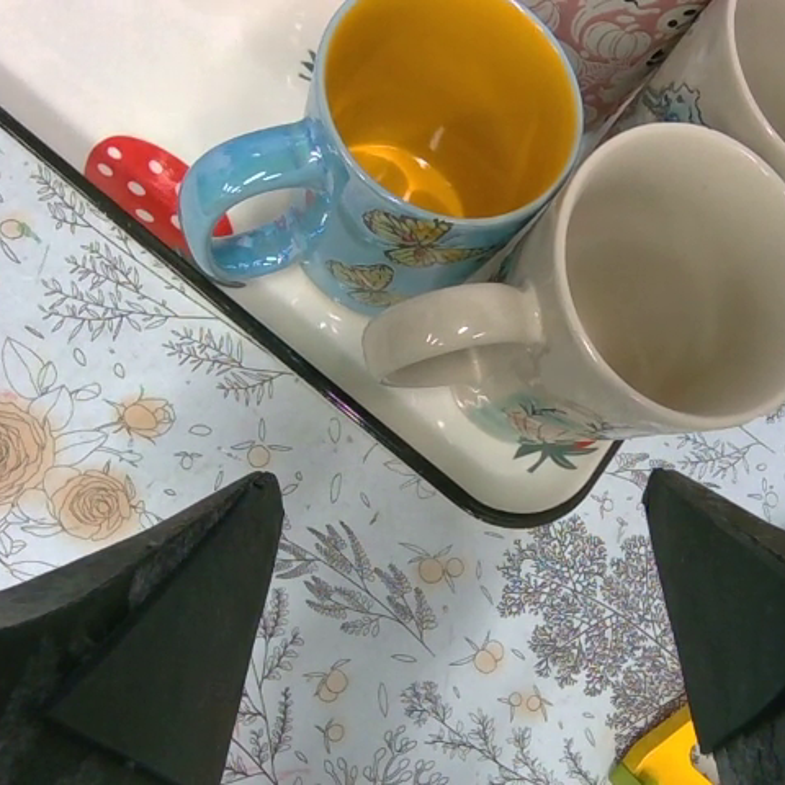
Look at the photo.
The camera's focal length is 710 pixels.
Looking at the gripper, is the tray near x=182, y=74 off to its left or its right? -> left
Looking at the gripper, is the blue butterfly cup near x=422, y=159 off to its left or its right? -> left
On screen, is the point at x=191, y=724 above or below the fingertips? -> below
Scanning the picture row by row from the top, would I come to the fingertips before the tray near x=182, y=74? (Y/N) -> N
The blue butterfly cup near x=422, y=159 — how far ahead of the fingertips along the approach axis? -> roughly 20.4 centimeters
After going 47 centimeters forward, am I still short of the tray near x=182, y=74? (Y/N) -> N
